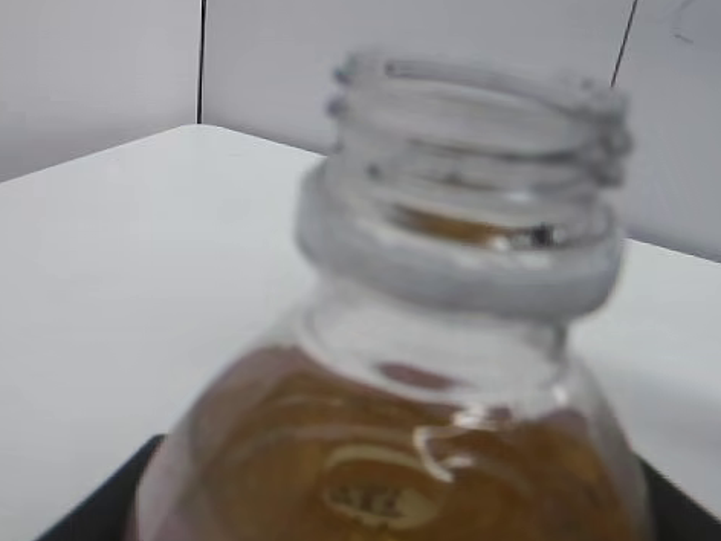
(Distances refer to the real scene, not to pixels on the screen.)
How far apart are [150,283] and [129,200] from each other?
101mm

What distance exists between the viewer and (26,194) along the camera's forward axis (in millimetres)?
457

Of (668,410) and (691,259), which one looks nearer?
(668,410)

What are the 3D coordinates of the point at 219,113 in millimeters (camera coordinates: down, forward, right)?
(-140, 673, -126)

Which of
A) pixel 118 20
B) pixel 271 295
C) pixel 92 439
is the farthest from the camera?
pixel 118 20

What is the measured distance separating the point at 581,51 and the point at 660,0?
0.059 metres

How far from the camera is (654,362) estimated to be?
390 millimetres

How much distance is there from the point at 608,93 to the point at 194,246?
0.308 meters

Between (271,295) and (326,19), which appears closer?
(271,295)

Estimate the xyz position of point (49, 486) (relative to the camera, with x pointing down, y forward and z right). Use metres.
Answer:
(0.076, 0.267, -0.109)

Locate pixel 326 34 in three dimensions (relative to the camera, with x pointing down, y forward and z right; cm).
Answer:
(-19.0, 60.5, -2.8)

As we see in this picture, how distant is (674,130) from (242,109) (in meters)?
0.354

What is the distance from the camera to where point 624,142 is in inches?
20.80

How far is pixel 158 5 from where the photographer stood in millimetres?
600

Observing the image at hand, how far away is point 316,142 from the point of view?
642 millimetres

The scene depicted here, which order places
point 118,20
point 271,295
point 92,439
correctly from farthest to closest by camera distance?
point 118,20
point 271,295
point 92,439

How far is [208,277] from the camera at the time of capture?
0.416 meters

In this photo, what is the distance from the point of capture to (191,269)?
1.373ft

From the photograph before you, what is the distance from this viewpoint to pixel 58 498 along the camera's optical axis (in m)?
0.262

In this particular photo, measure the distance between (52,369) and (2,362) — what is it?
0.020 m

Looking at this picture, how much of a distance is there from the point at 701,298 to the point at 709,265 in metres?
0.070

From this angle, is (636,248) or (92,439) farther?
(636,248)

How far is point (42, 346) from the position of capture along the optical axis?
33.4 centimetres
